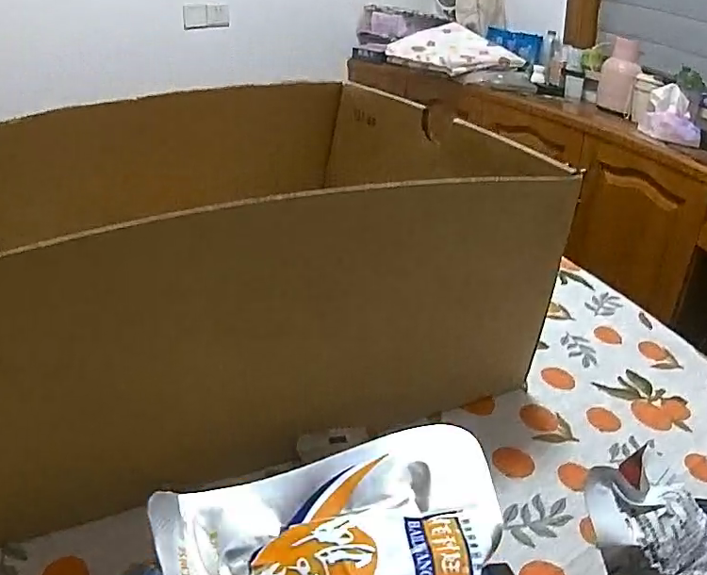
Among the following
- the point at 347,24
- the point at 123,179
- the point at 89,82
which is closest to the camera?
the point at 123,179

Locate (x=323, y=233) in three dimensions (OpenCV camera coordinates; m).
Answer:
(-0.010, -0.018, 0.192)

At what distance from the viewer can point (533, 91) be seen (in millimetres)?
1690

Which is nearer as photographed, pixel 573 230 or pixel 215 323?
pixel 215 323

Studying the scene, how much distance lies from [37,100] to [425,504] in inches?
79.89

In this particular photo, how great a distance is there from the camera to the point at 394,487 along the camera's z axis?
0.377ft

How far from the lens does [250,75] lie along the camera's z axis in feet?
6.84

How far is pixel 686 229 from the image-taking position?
3.912ft

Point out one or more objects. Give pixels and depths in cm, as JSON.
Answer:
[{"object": "open cardboard box", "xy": [184, 325], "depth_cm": 18.2}]

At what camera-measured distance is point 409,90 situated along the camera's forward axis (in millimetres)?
1980

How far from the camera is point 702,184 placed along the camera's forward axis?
3.719ft

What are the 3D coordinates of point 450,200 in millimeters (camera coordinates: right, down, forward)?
(35, -33, 211)

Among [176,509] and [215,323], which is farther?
[215,323]

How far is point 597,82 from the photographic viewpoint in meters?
1.68

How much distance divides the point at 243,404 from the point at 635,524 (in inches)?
5.84

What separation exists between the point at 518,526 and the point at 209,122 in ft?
1.04

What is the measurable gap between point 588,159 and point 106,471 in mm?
1468

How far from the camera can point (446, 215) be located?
214 millimetres
